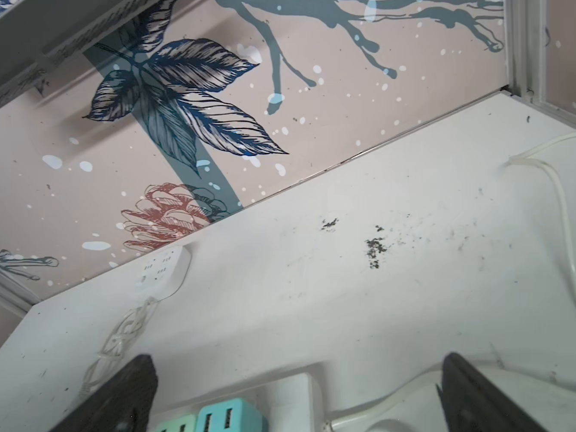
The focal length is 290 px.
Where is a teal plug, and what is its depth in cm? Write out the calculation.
Position in the image: (231, 427)
Opposite edges: (196, 431), (266, 431)
Apparent size = 266 - 196 = 70 px
True size ≈ 5.4 cm
Depth = focal length · true size / apparent size = 290 · 5.4 / 70 = 22.4 cm
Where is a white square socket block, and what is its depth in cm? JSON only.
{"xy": [160, 278], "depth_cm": 48.5}
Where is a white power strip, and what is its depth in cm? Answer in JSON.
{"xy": [286, 400], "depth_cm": 25.1}
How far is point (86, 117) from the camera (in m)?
0.54
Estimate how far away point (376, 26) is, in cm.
47.2
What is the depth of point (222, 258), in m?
0.50
